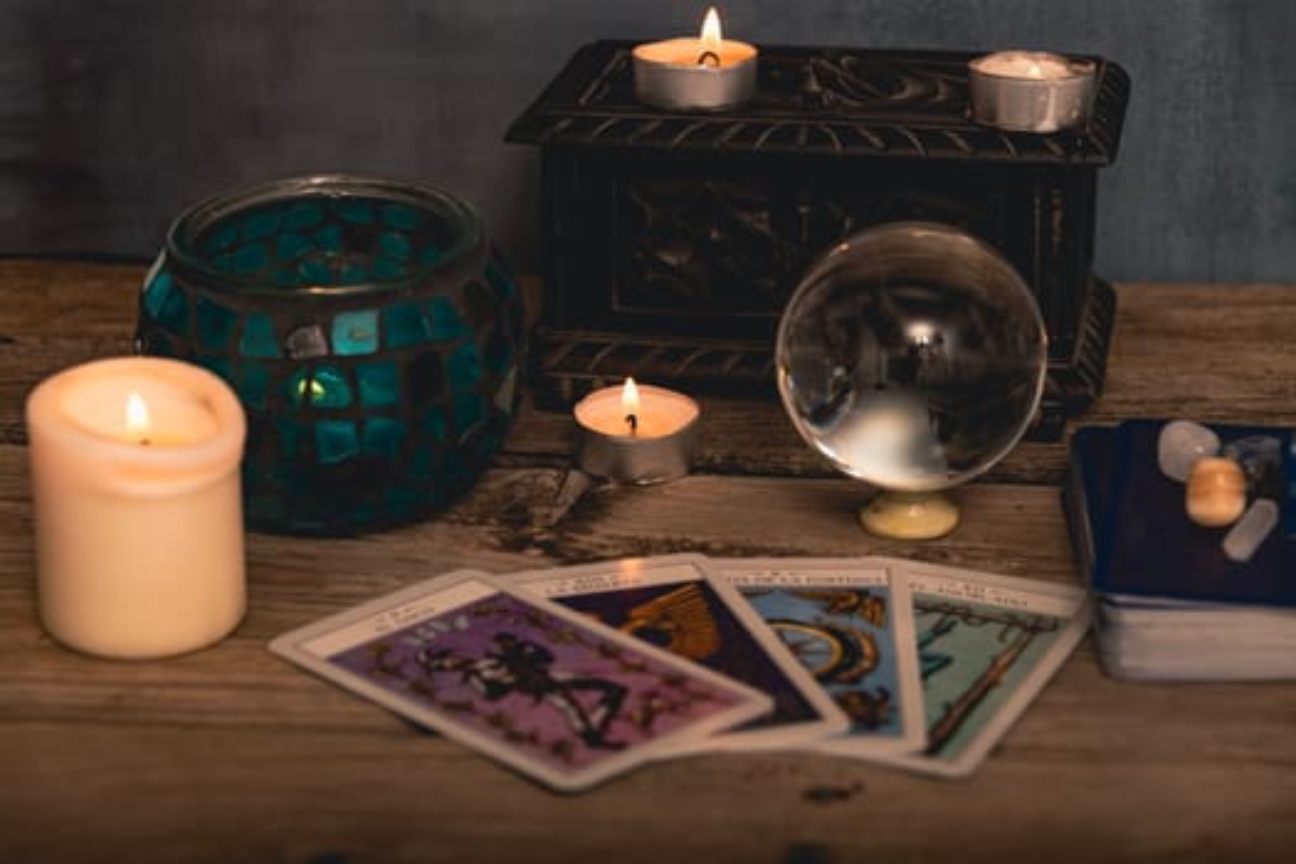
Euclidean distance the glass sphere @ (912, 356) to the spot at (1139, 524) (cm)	7.9
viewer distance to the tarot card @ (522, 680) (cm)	81.1
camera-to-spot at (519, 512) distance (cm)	91.3
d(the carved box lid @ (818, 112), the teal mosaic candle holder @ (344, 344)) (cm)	18.4
